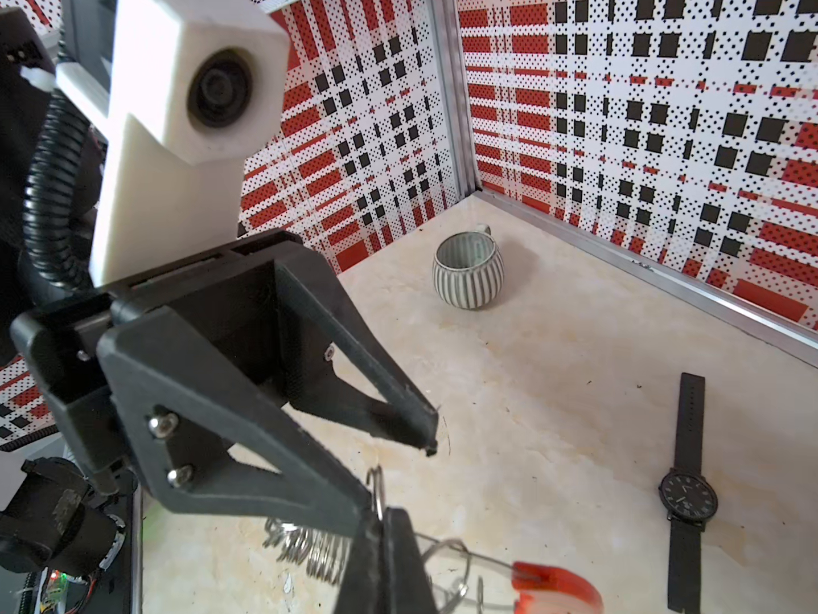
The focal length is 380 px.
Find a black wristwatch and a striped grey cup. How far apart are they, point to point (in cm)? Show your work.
Black wristwatch: pixel (689, 498), depth ≈ 33.4 cm
Striped grey cup: pixel (461, 274), depth ≈ 51.5 cm
Gap in the image plane ≈ 26.1 cm
Depth gap = 51.5 − 33.4 = 18.1 cm
Straight-line distance = √(gap in the image plane² + depth gap²) = √(26.1² + 18.1²) = 31.8 cm
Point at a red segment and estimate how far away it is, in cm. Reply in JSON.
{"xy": [749, 291], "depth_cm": 46.9}
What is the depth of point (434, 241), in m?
0.711
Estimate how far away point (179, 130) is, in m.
0.096
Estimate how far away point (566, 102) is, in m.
0.552
